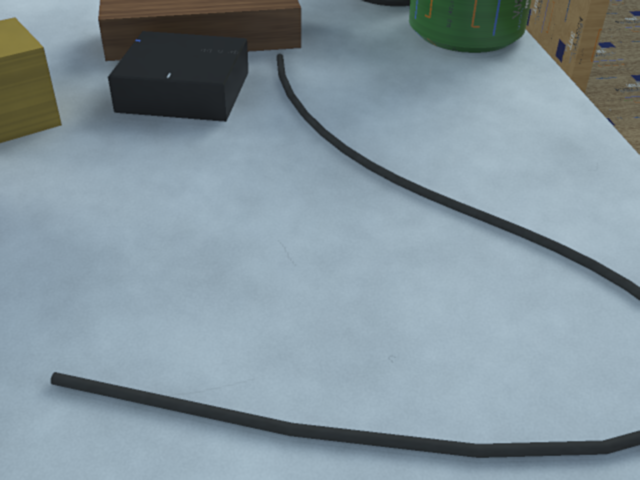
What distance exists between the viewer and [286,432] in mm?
232

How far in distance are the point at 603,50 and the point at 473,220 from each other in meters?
2.608

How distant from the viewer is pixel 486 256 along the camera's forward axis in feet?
0.998

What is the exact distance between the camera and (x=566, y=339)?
0.882 feet

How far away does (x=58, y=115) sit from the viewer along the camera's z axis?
37.5 centimetres

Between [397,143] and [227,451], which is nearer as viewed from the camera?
[227,451]

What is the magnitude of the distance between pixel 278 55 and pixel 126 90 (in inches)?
3.91

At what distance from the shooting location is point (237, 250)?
0.305m

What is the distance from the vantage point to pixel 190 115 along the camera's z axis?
0.384 meters

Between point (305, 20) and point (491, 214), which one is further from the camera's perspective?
point (305, 20)

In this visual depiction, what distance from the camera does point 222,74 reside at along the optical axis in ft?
1.242

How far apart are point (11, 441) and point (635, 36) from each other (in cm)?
294.2

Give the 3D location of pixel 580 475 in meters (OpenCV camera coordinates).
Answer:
(0.079, 0.071, 0.225)

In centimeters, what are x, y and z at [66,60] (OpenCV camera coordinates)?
(-14.9, -10.6, 43.6)

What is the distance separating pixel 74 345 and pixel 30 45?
0.546 feet

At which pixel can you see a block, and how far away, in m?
[200, 18], 0.431 m

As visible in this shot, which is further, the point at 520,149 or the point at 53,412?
the point at 520,149

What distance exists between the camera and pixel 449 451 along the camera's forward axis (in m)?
0.228
